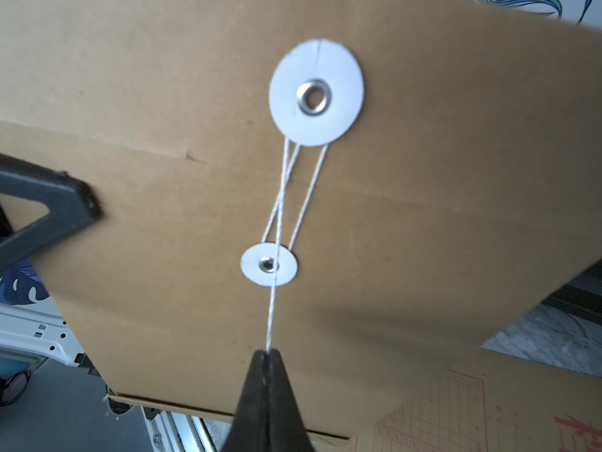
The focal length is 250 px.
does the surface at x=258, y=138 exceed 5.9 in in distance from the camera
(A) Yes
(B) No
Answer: B
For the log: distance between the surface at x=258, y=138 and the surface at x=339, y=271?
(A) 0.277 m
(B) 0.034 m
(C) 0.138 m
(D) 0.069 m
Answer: D
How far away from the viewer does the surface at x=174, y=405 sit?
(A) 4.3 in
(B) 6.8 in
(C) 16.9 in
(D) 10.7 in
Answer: D
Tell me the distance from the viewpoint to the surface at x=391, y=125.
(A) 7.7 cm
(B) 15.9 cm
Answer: A
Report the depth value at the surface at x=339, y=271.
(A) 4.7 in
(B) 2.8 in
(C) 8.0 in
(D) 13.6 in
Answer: A
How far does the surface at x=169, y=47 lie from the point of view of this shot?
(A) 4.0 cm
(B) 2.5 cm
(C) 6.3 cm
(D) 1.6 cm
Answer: C
